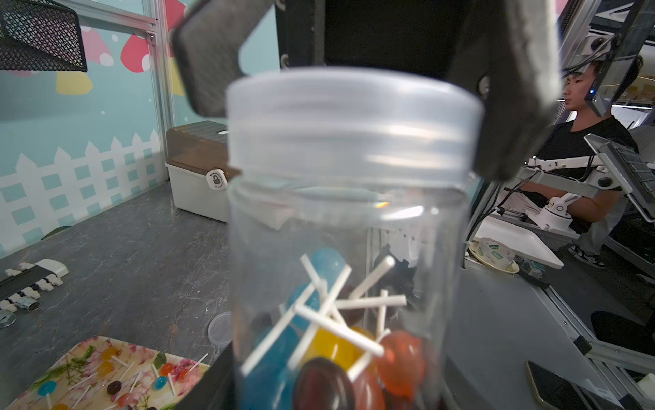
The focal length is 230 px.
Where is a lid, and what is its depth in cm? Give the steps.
Pixel: (219, 330)
Edge pixels: (220, 314), (220, 347)
Apparent size = 347 - 314 = 33 px
Real size ≈ 5.5 cm
Depth = focal length × real size / apparent size = 230 × 5.5 / 33 = 38.3 cm
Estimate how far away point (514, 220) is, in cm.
108.7
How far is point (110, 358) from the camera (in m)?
0.335
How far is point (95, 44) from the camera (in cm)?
54.0
